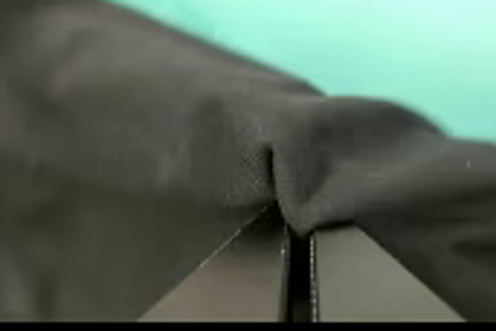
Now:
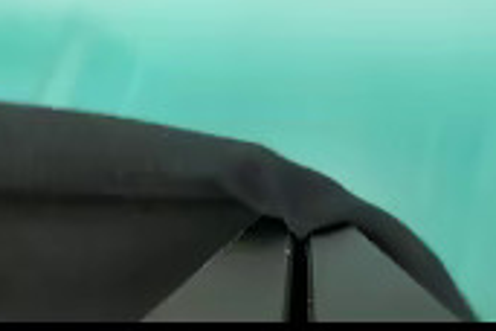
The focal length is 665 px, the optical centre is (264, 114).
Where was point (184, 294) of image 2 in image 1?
on the gripper
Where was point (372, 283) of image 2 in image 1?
on the gripper
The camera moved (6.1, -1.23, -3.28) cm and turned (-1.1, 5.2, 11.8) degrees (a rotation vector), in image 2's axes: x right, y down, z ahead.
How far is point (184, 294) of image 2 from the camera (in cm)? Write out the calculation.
In image 1: it moves with the camera, so can't triangulate
Depth by eye: about 11.3 cm
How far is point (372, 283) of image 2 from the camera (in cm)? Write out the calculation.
In image 1: it moves with the camera, so can't triangulate
Depth by eye: about 11.6 cm
